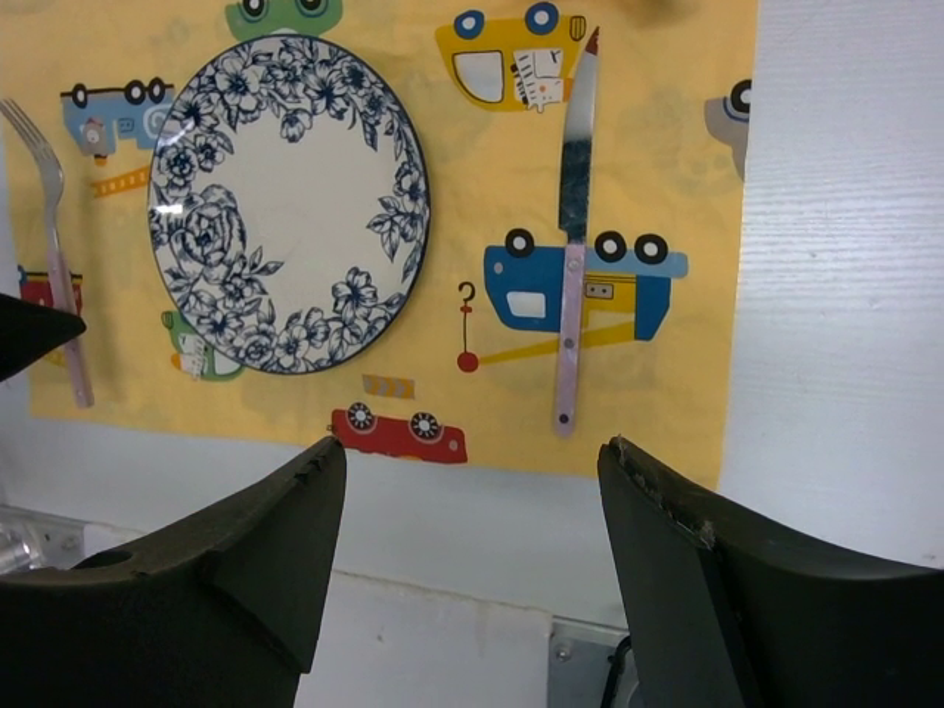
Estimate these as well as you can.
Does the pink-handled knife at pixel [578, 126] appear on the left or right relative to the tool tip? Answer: right
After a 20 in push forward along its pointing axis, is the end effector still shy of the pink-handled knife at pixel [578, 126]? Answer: no
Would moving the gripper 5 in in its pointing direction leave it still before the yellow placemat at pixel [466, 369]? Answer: yes
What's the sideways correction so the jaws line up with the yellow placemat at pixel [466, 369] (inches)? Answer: 0.2 in to the left
